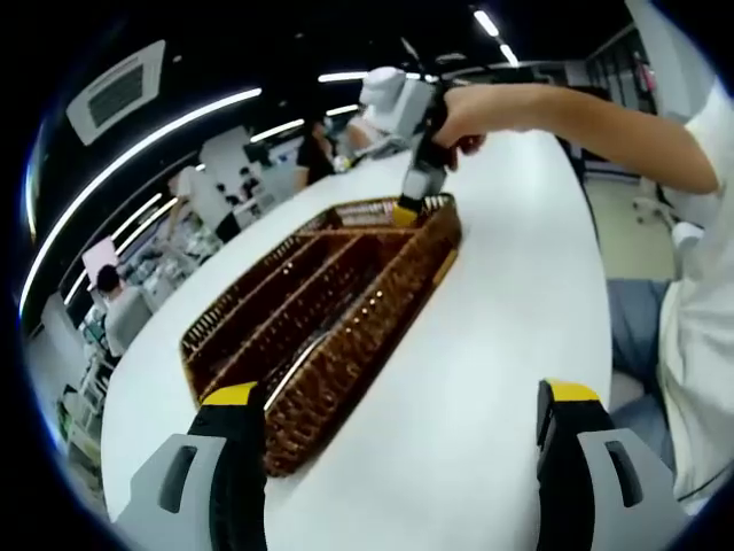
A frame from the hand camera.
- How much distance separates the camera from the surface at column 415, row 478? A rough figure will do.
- Around 11 cm
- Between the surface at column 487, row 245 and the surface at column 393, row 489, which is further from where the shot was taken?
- The surface at column 487, row 245
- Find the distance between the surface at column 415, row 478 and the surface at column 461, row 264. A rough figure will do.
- Around 21 cm
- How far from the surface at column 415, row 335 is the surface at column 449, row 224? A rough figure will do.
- Around 15 cm
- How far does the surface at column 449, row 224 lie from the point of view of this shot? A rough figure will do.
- Around 28 cm
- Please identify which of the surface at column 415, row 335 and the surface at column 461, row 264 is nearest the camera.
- The surface at column 415, row 335
